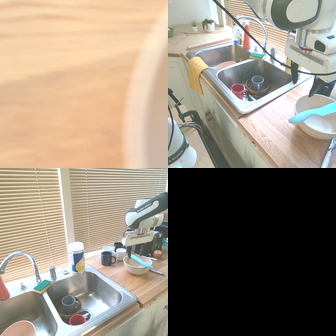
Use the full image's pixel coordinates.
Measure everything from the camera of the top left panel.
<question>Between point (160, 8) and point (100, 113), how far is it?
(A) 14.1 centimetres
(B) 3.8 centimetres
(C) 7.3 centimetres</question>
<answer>C</answer>
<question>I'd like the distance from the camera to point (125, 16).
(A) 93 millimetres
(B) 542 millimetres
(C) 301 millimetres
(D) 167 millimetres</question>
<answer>C</answer>
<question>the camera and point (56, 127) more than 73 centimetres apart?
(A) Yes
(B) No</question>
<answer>B</answer>
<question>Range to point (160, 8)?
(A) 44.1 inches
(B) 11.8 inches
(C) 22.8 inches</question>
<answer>B</answer>
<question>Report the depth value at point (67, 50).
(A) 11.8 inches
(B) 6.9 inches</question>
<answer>A</answer>
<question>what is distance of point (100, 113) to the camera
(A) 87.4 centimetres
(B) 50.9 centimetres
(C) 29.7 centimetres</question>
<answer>C</answer>
